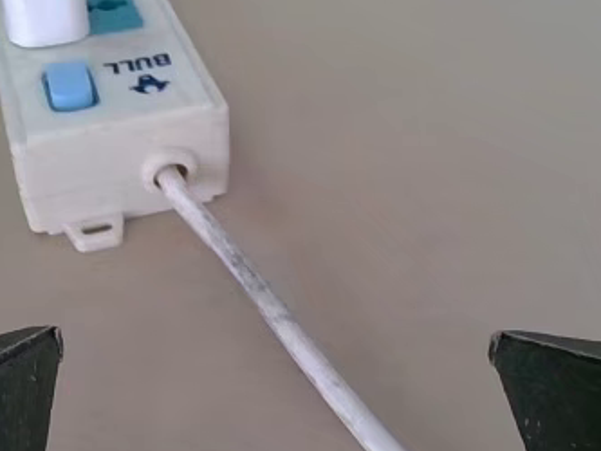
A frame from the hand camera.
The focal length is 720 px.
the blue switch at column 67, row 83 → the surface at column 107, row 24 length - 4 cm
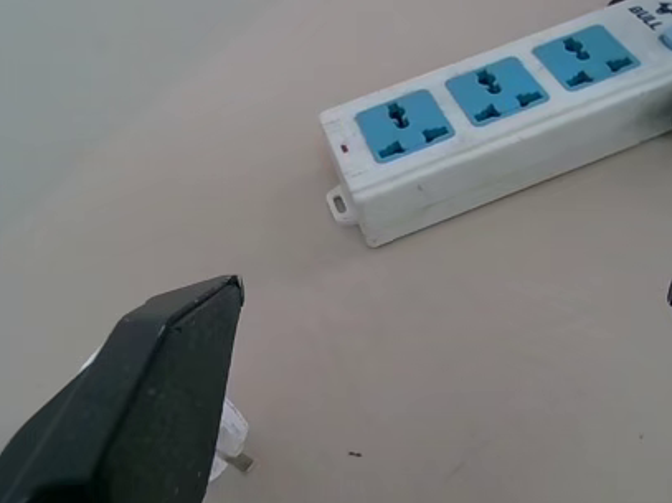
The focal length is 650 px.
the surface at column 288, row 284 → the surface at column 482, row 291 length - 8 cm
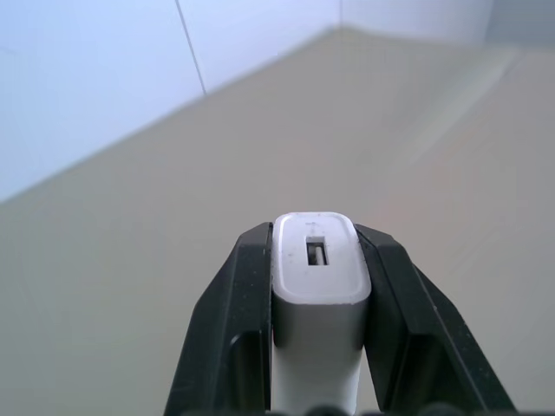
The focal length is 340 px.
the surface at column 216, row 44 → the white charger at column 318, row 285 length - 60 cm
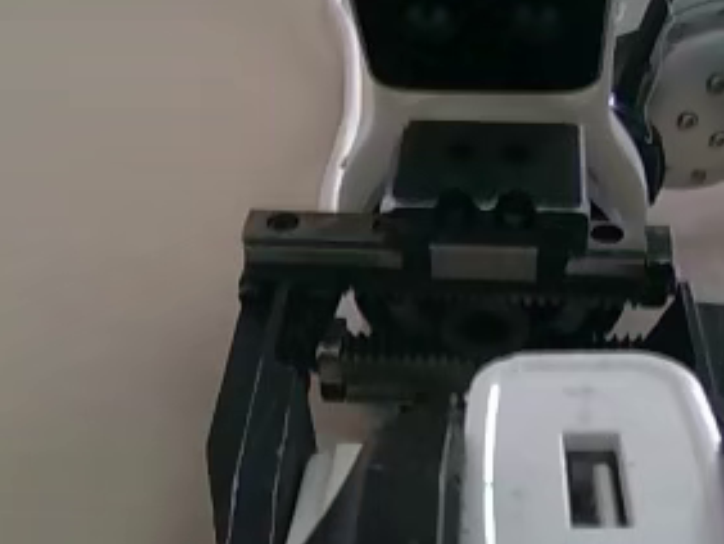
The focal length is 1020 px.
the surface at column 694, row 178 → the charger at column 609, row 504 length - 22 cm
